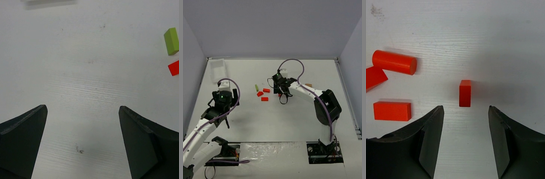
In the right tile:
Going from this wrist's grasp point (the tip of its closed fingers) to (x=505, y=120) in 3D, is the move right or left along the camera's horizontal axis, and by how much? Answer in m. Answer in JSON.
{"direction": "right", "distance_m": 0.024}

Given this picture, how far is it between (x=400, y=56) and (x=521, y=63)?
6.29 inches

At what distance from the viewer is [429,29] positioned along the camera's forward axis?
0.650ft

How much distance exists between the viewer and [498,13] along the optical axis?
0.18m

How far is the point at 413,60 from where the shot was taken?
0.640ft

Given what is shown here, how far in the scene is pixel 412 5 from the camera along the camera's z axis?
0.638 ft

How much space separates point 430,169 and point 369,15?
209 mm

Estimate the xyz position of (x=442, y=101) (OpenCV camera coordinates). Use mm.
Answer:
(-19, 17, 216)

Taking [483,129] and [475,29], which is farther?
[483,129]

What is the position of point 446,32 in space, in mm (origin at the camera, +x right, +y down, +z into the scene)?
(-12, -76, 196)

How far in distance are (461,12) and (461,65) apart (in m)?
0.07

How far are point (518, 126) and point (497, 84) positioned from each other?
0.398ft

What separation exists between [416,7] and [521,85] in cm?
17.5

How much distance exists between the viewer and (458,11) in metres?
0.19

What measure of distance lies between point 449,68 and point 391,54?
0.08m

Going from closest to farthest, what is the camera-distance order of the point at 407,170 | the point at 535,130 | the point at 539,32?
1. the point at 407,170
2. the point at 539,32
3. the point at 535,130

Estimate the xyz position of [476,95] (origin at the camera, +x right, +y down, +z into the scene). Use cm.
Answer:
(3.1, 0.9, 20.9)

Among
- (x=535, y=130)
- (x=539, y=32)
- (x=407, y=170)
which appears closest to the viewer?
(x=407, y=170)

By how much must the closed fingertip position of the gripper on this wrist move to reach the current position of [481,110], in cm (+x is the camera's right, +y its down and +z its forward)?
(2.8, 1.0, 6.3)

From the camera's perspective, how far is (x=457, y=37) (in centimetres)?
19.6

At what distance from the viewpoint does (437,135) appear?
0.400 feet

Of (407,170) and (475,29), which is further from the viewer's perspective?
(475,29)

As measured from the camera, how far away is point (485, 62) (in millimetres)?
198

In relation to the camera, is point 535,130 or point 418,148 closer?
point 418,148

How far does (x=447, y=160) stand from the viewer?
9.21 inches

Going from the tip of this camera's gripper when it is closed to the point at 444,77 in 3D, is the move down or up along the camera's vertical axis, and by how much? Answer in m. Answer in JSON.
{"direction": "up", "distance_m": 0.038}

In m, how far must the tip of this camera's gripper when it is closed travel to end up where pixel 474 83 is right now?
0.07
